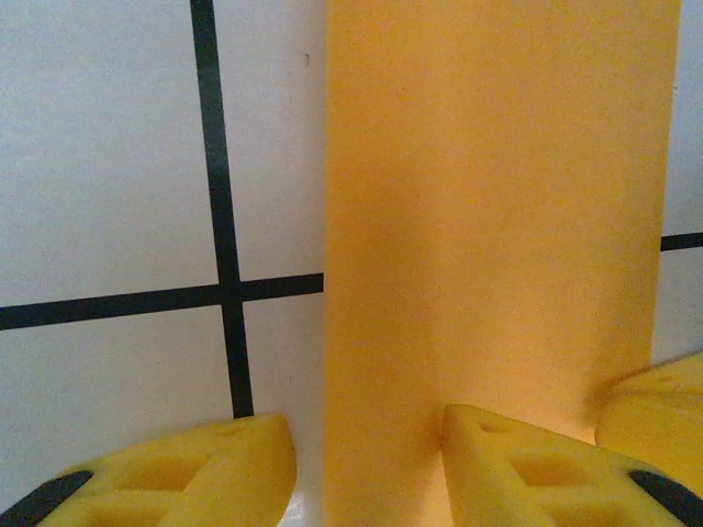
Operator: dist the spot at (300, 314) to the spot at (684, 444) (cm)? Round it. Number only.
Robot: 8
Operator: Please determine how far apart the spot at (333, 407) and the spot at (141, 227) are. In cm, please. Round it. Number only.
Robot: 5
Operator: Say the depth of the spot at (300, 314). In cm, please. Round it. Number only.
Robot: 8
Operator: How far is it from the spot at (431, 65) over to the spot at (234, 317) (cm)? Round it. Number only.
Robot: 6
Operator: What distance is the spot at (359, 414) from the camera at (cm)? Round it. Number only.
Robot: 8
